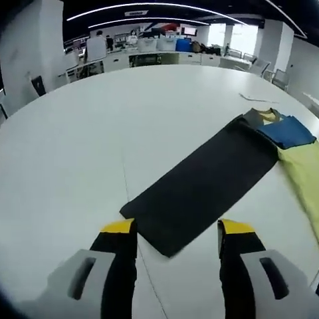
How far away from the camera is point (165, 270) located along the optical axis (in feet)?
0.385

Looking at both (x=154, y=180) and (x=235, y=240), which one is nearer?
(x=235, y=240)

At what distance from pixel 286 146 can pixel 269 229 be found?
22.4 cm

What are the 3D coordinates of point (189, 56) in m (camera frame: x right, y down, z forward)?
(0.437, -1.682, 1.807)

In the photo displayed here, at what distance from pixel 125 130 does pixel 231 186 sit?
0.740 ft

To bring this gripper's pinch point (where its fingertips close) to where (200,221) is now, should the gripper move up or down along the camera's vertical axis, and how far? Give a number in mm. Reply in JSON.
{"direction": "down", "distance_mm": 25}

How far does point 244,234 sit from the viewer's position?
2.65 inches

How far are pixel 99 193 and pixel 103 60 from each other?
85.48 inches

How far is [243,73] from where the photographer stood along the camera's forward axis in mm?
828

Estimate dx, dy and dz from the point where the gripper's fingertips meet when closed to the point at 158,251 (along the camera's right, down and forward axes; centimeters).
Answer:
(-1.6, 5.0, 1.0)

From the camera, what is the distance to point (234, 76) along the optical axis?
690 mm

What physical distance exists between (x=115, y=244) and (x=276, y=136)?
15.14 inches

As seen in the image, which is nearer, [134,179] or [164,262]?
[164,262]

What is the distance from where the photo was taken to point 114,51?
6.532 ft

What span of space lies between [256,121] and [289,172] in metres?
0.178

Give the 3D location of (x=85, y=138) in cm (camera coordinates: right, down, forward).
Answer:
(-16.2, -4.5, 27.3)

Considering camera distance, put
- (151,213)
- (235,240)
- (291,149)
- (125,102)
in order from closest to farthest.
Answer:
(235,240) < (151,213) < (291,149) < (125,102)

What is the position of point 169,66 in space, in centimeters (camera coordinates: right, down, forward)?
(4.7, -57.5, 73.5)

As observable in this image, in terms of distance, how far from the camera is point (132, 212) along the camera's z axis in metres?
0.167

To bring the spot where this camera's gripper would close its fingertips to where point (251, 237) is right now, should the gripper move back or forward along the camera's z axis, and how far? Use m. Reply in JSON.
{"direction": "back", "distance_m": 0.061}

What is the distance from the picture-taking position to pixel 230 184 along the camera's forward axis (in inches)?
7.36

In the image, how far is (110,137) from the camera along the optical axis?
0.882ft

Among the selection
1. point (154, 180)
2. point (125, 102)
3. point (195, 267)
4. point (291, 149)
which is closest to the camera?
point (195, 267)

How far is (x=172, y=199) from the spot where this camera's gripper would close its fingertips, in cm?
5.4

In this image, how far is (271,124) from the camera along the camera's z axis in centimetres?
29.6

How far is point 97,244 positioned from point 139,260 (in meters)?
0.082
